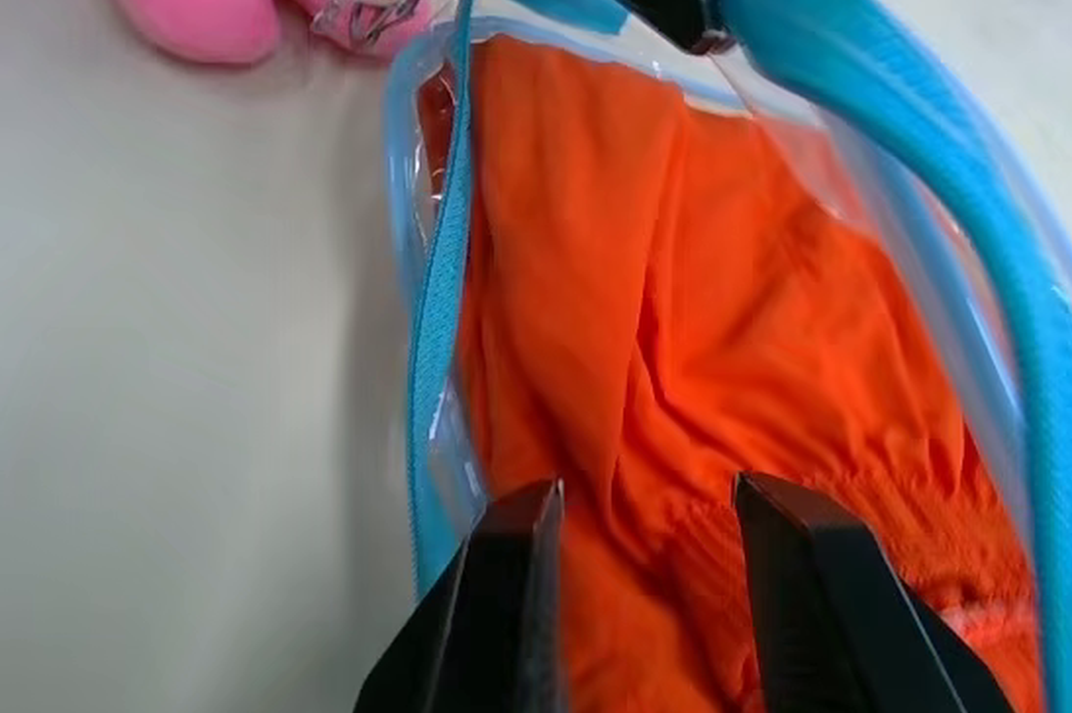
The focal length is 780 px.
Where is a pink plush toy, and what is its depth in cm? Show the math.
Pixel: (210, 16)
Edges: (128, 16), (428, 16)
Size in the image = 428 - 128 = 300 px
Physical size ≈ 7.9 cm
Distance from the camera = focal length * physical size / size in the image = 780 * 7.9 / 300 = 20.5 cm
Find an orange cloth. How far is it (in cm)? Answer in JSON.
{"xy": [677, 326], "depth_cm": 18.4}
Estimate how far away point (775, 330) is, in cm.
19.4
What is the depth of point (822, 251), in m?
0.217
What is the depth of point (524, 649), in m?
0.066
